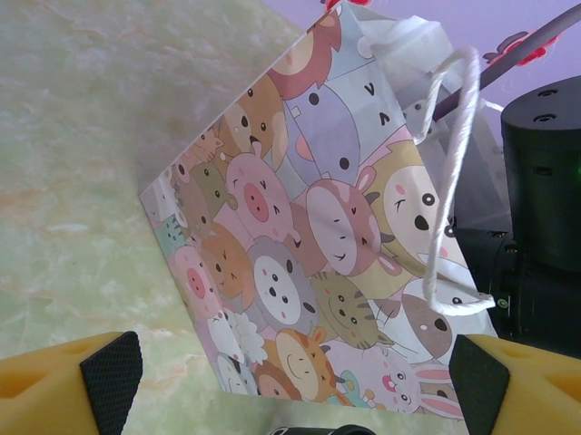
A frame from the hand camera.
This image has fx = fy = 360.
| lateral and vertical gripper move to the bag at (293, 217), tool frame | 0.2cm to the left / 3.1cm down |
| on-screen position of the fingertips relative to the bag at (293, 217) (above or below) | below |
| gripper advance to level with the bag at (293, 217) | 11.6cm |
